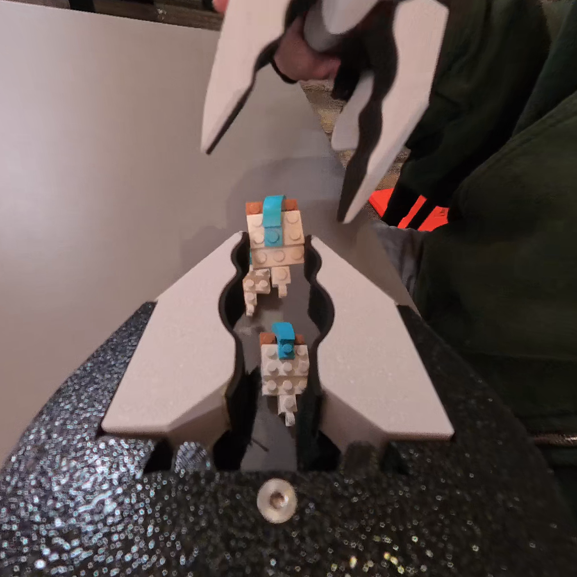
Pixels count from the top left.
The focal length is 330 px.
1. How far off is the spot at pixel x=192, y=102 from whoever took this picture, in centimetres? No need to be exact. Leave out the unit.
29
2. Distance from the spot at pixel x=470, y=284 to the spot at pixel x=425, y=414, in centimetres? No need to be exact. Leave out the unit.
15
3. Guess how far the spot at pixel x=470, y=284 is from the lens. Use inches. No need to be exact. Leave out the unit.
8
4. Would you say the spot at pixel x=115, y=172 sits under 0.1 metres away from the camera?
No.
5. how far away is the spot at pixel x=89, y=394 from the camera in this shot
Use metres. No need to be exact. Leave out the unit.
0.07
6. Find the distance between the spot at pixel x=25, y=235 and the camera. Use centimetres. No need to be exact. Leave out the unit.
18
